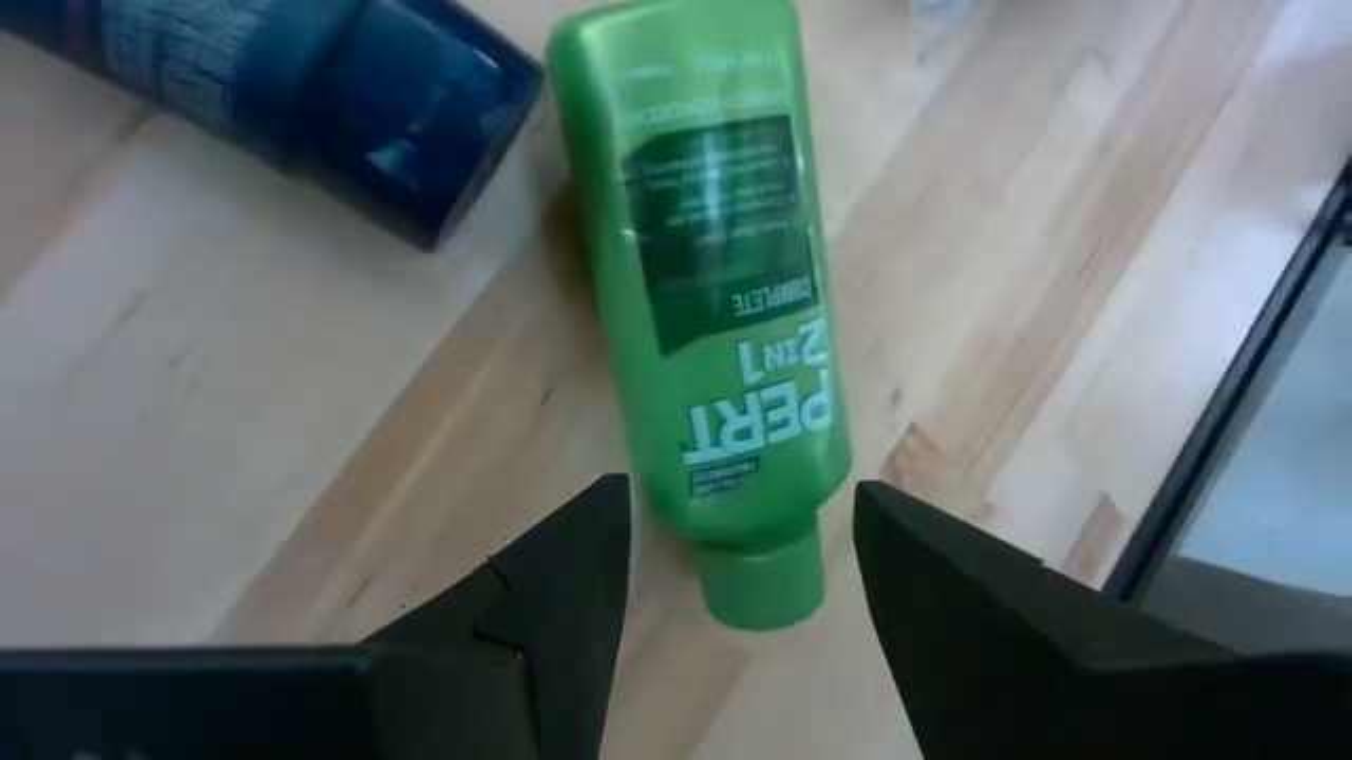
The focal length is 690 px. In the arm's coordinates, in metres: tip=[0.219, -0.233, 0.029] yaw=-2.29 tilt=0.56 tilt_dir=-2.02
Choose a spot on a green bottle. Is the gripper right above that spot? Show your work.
Green bottle: pixel (708, 275)
Spot straight below the gripper: (745, 505)
Offset right in the image ≈ -0.009 m
Offset up in the image ≈ 0.036 m
Image right, in the arm's axes = (cos(yaw), sin(yaw)) = (cos(-2.29), sin(-2.29)) = (-0.659, -0.752)
Image up, in the arm's axes = (-sin(yaw), cos(yaw)) = (0.752, -0.659)
Move = offset right × image right + offset up × image up = -0.009 × (-0.659, -0.752) + 0.036 × (0.752, -0.659) = (0.033, -0.017) m
Target = tip + move = (0.219, -0.233) + (0.033, -0.017) = (0.252, -0.250) m
Distance to move = √(0.033² + (-0.017)²) = 0.037 m
Lined up (within 0.02 m)? 0.037 ≥ 0.02, so no
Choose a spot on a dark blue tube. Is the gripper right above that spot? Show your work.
Dark blue tube: pixel (296, 85)
Spot straight below the gripper: (745, 505)
Offset right in the image ≈ -0.057 m
Offset up in the image ≈ 0.058 m
Image right, in the arm's axes = (cos(yaw), sin(yaw)) = (cos(-2.29), sin(-2.29)) = (-0.659, -0.752)
Image up, in the arm's axes = (-sin(yaw), cos(yaw)) = (0.752, -0.659)
Move = offset right × image right + offset up × image up = -0.057 × (-0.659, -0.752) + 0.058 × (0.752, -0.659) = (0.081, 0.005) m
Target = tip + move = (0.219, -0.233) + (0.081, 0.005) = (0.300, -0.228) m
Distance to move = √(0.081² + 0.005²) = 0.081 m
Lined up (within 0.02 m)? 0.081 ≥ 0.02, so no
